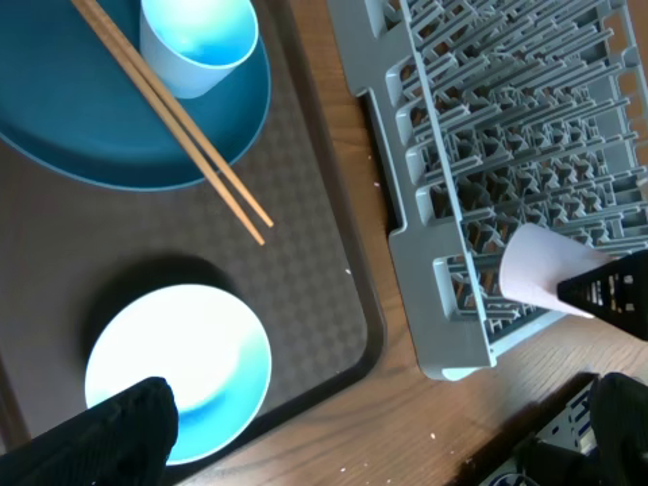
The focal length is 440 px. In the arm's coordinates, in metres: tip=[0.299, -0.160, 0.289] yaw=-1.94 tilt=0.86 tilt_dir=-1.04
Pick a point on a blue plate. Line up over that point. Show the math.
Blue plate: pixel (35, 74)
Going straight down, the gripper lands at: (149, 342)
Gap right in the image ≈ -0.089 m
Gap up in the image ≈ 0.185 m
Image right, in the arm's axes = (cos(yaw), sin(yaw)) = (cos(-1.94), sin(-1.94)) = (-0.361, -0.933)
Image up, in the arm's axes = (-sin(yaw), cos(yaw)) = (0.933, -0.361)
Move = gap right × image right + gap up × image up = -0.089 × (-0.361, -0.933) + 0.185 × (0.933, -0.361) = (0.205, 0.016) m
Target = tip + move = (0.299, -0.160) + (0.205, 0.016) = (0.504, -0.144) m
Length of the move = √(0.205² + 0.016²) = 0.206 m
Lined up already (within 0.02 m)? 0.206 ≥ 0.02, so no
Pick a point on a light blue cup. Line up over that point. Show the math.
Light blue cup: pixel (197, 33)
Going straight down, the gripper lands at: (149, 342)
Gap right in the image ≈ 0.007 m
Gap up in the image ≈ 0.240 m
Image right, in the arm's axes = (cos(yaw), sin(yaw)) = (cos(-1.94), sin(-1.94)) = (-0.361, -0.933)
Image up, in the arm's axes = (-sin(yaw), cos(yaw)) = (0.933, -0.361)
Move = gap right × image right + gap up × image up = 0.007 × (-0.361, -0.933) + 0.240 × (0.933, -0.361) = (0.221, -0.093) m
Target = tip + move = (0.299, -0.160) + (0.221, -0.093) = (0.520, -0.253) m
Length of the move = √(0.221² + (-0.093)²) = 0.240 m
Lined up already (within 0.02 m)? 0.240 ≥ 0.02, so no
